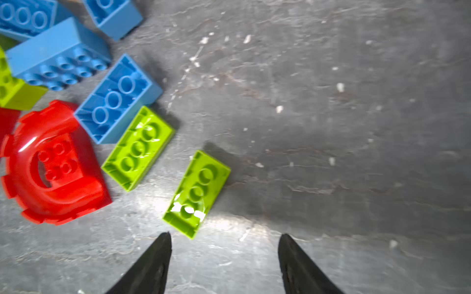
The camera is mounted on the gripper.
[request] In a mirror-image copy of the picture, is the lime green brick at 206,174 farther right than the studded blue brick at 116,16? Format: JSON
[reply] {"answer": "no"}
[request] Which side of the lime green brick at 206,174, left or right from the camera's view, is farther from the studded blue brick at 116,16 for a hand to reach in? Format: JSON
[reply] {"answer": "right"}
